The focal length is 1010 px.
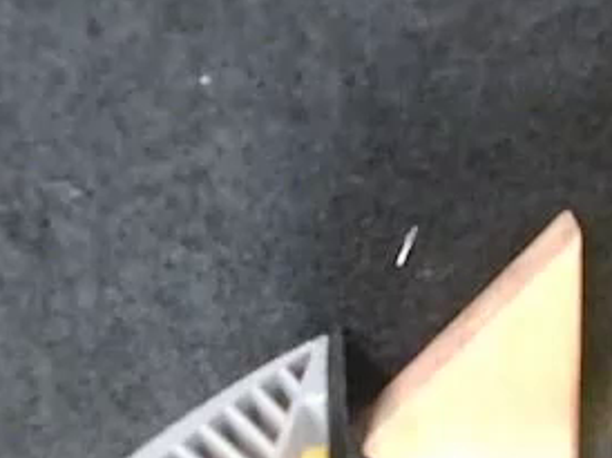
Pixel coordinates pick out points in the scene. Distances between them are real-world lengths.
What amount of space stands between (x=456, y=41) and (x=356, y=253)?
26 mm

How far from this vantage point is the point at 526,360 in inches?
4.35

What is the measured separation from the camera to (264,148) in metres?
0.11

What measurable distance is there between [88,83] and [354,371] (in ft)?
0.14

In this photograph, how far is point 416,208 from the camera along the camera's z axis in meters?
0.11

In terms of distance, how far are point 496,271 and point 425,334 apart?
0.01 meters

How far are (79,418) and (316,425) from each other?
0.100ft

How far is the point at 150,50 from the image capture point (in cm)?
10.4

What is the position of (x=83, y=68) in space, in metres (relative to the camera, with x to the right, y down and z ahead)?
(-0.023, -0.016, 0.106)

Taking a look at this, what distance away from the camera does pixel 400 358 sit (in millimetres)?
116

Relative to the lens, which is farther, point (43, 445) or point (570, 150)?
point (43, 445)

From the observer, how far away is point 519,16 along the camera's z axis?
0.10 meters

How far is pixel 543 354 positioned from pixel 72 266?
0.05 meters

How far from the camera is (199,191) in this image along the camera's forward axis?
110 millimetres

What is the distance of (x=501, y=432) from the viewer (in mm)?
114

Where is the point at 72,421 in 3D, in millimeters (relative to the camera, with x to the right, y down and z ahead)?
(-27, 23, 123)

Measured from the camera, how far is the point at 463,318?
0.369 feet

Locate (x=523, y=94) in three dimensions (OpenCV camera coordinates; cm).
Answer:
(2.2, -1.4, 10.3)
